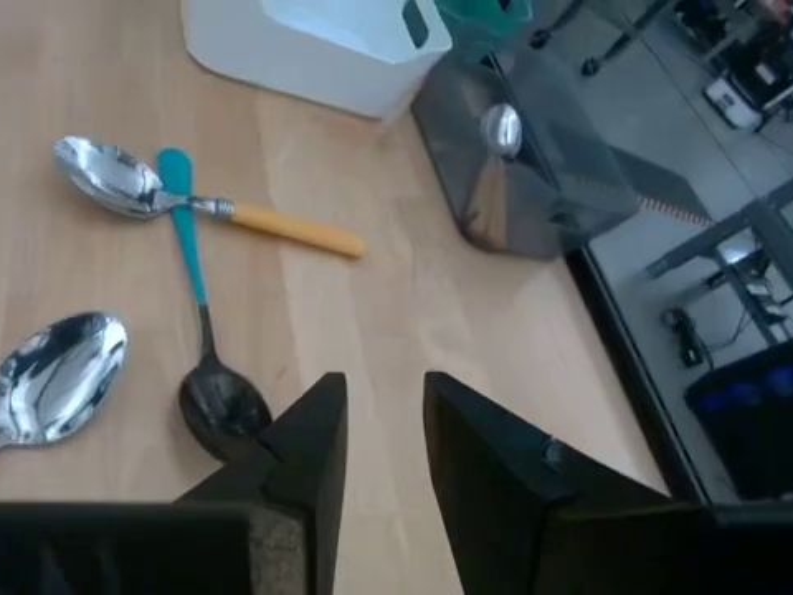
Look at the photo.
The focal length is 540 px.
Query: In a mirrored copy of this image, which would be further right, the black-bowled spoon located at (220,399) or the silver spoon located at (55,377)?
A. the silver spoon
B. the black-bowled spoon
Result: A
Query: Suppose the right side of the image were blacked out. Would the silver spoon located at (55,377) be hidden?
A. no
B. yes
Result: A
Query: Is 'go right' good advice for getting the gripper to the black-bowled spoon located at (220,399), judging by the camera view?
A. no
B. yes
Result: A
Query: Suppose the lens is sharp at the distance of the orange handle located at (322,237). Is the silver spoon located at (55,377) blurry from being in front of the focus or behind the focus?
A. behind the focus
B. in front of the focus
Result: B
